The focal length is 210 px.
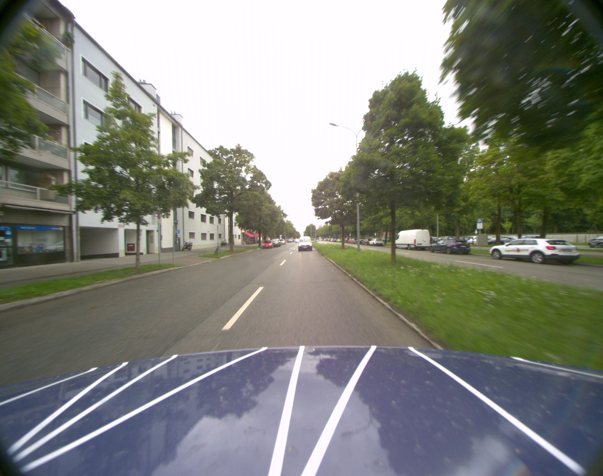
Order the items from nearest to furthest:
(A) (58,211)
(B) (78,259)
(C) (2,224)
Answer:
(C) (2,224), (A) (58,211), (B) (78,259)

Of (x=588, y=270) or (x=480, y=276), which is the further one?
(x=588, y=270)

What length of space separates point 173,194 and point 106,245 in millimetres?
11098

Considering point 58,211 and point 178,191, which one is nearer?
point 178,191

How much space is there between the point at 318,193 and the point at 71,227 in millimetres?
19027

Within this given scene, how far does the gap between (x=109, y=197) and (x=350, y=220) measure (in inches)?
701

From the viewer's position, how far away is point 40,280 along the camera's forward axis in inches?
348

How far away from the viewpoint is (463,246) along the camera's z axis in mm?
19576

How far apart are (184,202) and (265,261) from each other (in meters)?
6.62

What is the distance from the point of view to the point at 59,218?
12.8 m

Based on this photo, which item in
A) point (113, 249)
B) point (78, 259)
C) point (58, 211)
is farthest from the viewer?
point (113, 249)

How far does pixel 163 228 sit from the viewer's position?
2326 centimetres

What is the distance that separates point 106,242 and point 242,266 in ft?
41.8

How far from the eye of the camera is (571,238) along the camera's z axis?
36.6m

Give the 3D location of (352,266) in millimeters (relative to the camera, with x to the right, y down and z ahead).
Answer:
(2385, 1274, 10149)

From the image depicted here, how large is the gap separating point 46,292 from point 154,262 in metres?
8.76

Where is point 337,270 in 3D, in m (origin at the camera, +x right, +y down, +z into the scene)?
(1.74, 1.49, 10.51)

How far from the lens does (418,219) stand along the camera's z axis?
30.4m

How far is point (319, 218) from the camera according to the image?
25.1 m

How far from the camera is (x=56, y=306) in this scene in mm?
5883

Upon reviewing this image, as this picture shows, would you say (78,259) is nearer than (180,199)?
No

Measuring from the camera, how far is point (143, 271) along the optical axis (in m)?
10.7

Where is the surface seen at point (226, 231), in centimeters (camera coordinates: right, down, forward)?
(-1578, -186, 4398)
